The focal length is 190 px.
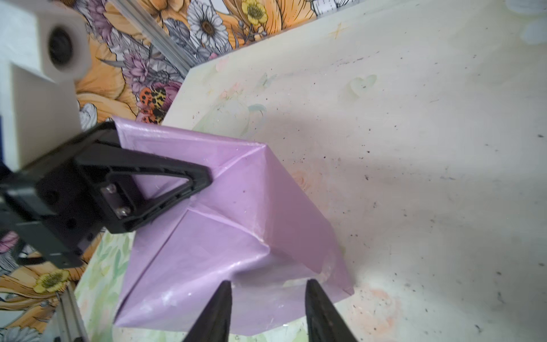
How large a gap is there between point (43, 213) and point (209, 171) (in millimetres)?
92

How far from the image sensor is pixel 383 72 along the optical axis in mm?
255

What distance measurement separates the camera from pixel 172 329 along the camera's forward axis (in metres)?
0.140

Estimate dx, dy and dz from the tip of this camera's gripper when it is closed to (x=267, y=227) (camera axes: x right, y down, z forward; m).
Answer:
(0.001, -0.028, 0.007)

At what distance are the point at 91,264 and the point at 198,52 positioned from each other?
672 millimetres

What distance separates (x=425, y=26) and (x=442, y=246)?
0.260m

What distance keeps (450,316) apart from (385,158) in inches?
5.43

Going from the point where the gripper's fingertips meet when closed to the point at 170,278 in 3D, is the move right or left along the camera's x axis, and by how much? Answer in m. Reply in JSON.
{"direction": "left", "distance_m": 0.059}

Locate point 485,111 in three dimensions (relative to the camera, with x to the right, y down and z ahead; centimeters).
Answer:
(20.6, -6.2, 18.2)

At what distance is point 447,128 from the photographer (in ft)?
0.632

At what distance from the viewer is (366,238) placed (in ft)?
0.639

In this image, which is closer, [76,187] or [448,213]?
[76,187]

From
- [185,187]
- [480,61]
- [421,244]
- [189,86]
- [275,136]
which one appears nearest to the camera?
[185,187]

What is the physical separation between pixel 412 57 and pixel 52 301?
36.82 inches

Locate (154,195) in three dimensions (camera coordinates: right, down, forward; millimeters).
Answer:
(-93, 11, 156)

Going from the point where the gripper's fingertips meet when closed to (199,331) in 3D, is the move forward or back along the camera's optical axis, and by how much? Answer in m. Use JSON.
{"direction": "back", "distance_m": 0.031}

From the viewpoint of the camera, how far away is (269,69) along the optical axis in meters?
0.402

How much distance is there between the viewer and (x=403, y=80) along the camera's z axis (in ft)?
0.777

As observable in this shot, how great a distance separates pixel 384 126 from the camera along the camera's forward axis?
227 mm

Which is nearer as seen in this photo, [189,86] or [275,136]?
[275,136]

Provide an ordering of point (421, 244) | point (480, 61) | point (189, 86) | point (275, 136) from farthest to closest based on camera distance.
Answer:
point (189, 86)
point (275, 136)
point (480, 61)
point (421, 244)

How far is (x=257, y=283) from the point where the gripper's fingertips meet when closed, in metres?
0.019

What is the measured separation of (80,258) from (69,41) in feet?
0.420

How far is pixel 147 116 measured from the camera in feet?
2.101

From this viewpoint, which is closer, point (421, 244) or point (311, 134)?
point (421, 244)

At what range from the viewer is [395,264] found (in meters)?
0.175

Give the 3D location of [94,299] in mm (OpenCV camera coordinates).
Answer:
(-397, 251, 437)
